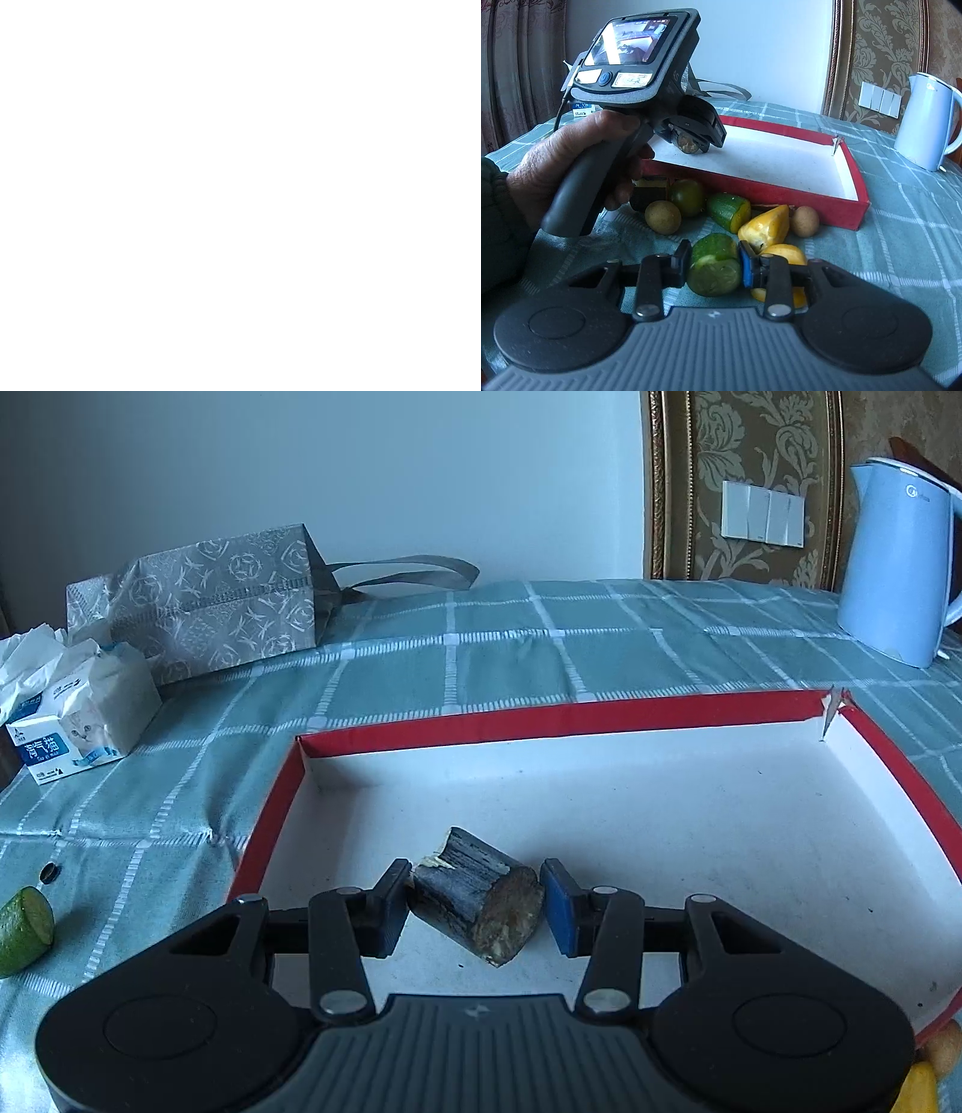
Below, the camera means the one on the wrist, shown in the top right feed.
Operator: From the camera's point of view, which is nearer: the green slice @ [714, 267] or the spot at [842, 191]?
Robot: The green slice @ [714, 267]
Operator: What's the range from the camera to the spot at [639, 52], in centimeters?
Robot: 11.7 cm
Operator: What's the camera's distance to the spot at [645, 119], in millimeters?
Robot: 147 mm
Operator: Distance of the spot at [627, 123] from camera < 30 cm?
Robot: Yes
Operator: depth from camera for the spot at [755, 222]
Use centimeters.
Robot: 16.8 cm
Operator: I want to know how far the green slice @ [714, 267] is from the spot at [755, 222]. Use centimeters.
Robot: 6.9 cm
